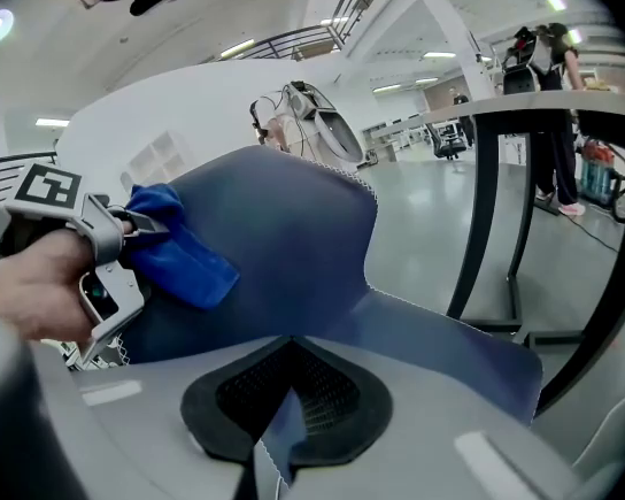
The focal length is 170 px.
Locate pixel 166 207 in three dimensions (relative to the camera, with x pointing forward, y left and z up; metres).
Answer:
(0.178, 0.187, 0.057)

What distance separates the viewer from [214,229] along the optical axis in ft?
0.768

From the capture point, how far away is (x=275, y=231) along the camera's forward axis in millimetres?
270

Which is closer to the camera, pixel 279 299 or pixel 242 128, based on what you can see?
pixel 279 299

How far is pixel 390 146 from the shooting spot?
4054 mm

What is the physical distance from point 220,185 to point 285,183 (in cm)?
10.7

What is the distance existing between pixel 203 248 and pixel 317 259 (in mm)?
182

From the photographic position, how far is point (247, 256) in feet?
0.827

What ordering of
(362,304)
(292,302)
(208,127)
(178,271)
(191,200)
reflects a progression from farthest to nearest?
(208,127), (362,304), (292,302), (191,200), (178,271)

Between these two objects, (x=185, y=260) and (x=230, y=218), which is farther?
(x=230, y=218)

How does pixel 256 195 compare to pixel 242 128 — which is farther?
pixel 242 128

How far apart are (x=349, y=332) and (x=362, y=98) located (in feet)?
18.300

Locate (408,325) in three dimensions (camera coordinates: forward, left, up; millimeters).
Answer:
(289, -180, -138)

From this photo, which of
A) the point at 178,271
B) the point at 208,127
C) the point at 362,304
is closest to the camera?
the point at 178,271

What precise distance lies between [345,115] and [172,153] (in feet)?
13.417

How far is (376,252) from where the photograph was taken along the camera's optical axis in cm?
129.5

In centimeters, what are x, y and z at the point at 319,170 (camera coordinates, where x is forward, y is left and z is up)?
(29.2, -1.4, 13.9)

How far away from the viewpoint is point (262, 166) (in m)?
0.277

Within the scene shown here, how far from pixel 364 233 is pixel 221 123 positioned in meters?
2.228

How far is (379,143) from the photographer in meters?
4.159

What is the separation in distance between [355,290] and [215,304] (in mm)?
275

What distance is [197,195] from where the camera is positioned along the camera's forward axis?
22.7 centimetres

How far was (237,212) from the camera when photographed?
250mm
